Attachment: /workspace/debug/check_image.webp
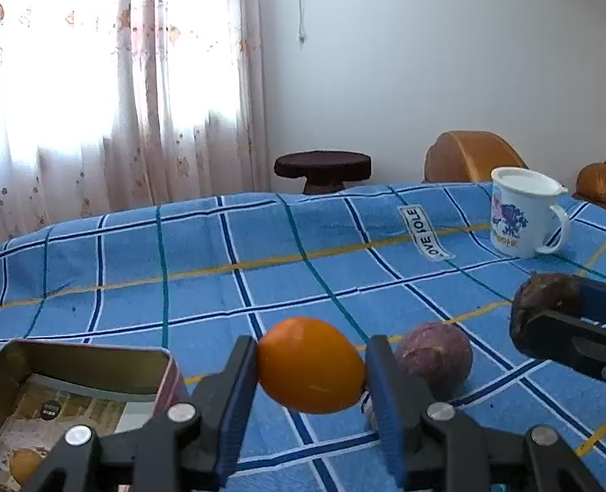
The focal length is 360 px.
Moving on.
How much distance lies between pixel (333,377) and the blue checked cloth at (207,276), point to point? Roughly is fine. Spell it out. twenty-seven centimetres
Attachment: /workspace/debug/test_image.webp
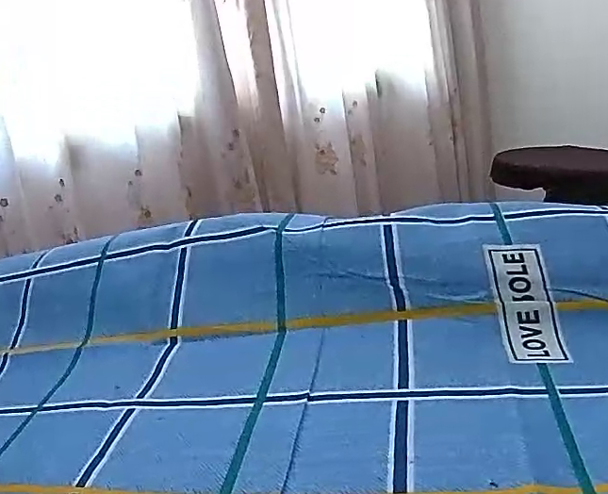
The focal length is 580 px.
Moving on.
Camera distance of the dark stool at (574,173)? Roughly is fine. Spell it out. one hundred seventy-eight centimetres
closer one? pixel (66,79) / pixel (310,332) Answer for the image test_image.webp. pixel (310,332)
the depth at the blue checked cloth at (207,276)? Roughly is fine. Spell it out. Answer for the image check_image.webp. thirty-six centimetres
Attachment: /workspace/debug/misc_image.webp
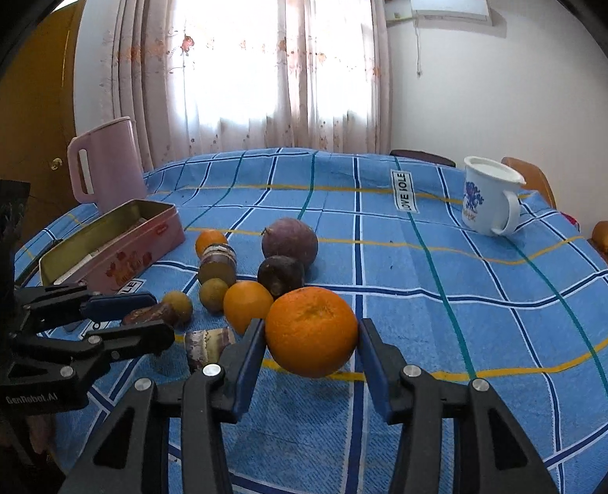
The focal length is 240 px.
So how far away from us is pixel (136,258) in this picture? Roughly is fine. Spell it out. twenty-two centimetres
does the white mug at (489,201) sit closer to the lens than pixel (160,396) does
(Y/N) N
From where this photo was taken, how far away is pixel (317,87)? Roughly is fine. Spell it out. one hundred forty-three centimetres
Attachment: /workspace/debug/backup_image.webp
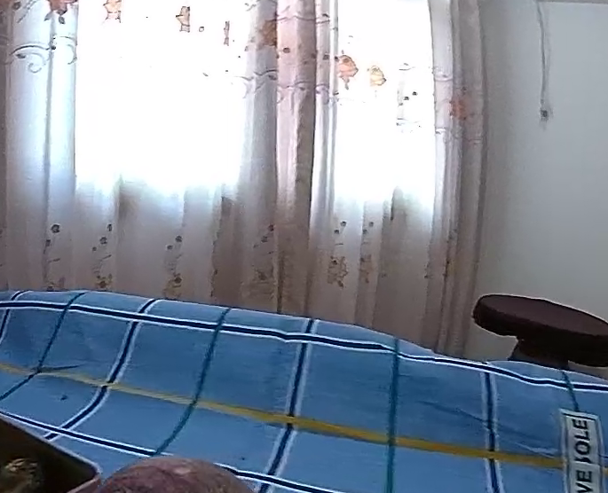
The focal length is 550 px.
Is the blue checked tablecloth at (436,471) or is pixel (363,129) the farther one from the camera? pixel (363,129)
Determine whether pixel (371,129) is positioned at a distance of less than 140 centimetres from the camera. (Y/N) N
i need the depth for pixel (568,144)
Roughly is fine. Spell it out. two hundred thirty centimetres
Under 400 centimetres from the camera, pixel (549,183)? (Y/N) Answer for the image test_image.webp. Y
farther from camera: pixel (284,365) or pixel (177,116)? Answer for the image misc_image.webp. pixel (177,116)
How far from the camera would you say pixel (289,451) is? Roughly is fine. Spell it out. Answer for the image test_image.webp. twenty-five centimetres
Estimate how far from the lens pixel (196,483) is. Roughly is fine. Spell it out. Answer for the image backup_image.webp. ten centimetres
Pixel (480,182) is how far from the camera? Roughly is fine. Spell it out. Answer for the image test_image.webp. two hundred thirty-eight centimetres
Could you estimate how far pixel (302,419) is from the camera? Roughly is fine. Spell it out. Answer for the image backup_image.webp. thirty-nine centimetres
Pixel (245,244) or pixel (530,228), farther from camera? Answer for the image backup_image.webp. pixel (530,228)
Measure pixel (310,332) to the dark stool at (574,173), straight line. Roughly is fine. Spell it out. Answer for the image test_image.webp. one hundred seventy centimetres
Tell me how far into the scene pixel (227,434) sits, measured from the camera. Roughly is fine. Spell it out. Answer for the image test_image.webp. twenty-seven centimetres
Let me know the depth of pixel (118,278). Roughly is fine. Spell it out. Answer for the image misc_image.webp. twenty centimetres
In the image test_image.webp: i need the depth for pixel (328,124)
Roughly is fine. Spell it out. one hundred seventy-nine centimetres
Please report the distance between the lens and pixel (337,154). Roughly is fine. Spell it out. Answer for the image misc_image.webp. forty-two centimetres
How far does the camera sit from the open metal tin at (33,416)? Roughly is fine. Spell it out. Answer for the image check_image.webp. seventeen centimetres
